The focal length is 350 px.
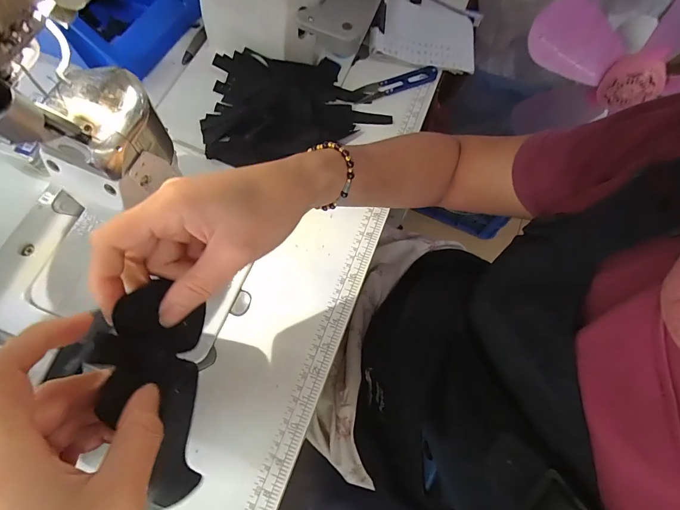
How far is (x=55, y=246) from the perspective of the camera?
0.351m

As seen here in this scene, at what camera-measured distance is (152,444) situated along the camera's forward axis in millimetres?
156

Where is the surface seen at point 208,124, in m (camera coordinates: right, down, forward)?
(-0.152, -0.151, 0.408)

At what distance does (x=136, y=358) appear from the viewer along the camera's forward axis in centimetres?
18.5

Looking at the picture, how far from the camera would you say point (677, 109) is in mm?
204

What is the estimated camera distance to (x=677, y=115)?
201 millimetres

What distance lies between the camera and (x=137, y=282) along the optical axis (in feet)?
0.649

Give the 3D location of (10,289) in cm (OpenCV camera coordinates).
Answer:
(-31.7, 3.3, 33.8)

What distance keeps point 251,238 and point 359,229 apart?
0.706ft

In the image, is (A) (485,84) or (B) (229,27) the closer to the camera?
(B) (229,27)

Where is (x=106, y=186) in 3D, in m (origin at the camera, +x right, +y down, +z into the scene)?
(-0.148, -0.044, 0.222)

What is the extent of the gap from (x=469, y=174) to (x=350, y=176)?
137mm

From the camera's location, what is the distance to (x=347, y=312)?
364 millimetres

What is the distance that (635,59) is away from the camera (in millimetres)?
426

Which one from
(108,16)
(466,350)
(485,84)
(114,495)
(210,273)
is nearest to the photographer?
(114,495)

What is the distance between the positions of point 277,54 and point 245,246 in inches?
13.28

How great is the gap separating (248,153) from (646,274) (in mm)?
359

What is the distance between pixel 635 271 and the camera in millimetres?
181

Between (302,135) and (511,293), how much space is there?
0.278 meters

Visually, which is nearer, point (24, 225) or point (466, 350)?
point (466, 350)

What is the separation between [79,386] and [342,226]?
27.5 centimetres

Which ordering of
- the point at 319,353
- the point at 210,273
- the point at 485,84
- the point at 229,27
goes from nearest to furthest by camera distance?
the point at 210,273, the point at 319,353, the point at 229,27, the point at 485,84

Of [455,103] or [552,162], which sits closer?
[552,162]
